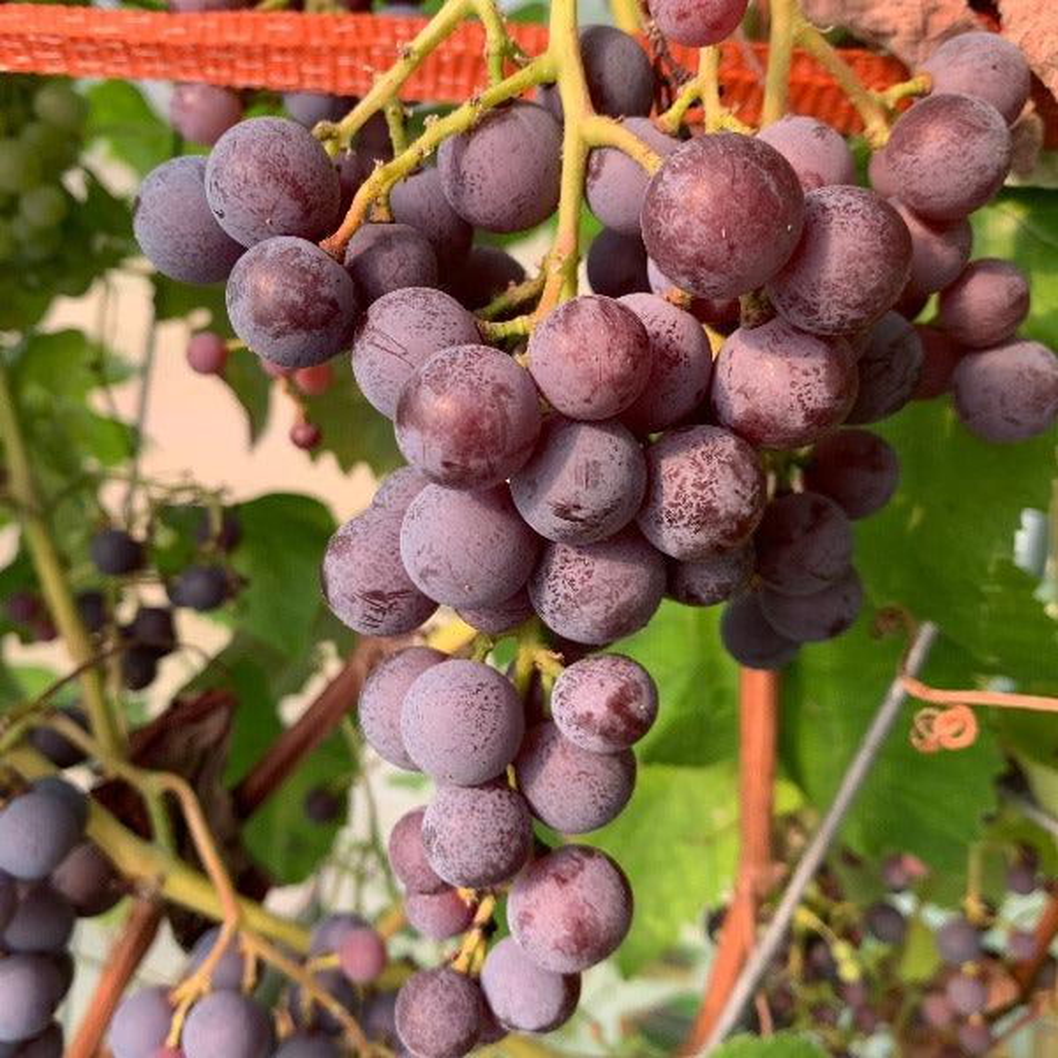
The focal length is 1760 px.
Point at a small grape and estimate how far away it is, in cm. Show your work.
Location: (570, 908)
Opposite edges: (533, 961), (607, 856)
Size in pixels = √((607 − 533)² + (961 − 856)²) = 128 px
Actual size ≈ 1.7 cm
Distance = focal length × actual size / size in pixels = 1760 × 1.7 / 128 = 23.4 cm
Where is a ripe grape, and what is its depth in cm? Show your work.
Location: (723, 214)
Opposite edges: (674, 281), (771, 147)
Size in pixels = √((771 − 674)² + (281 − 147)²) = 165 px
Actual size ≈ 1.8 cm
Distance = focal length × actual size / size in pixels = 1760 × 1.8 / 165 = 19.2 cm
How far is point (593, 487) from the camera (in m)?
0.203
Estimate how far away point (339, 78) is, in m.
0.275
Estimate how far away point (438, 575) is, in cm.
21.1
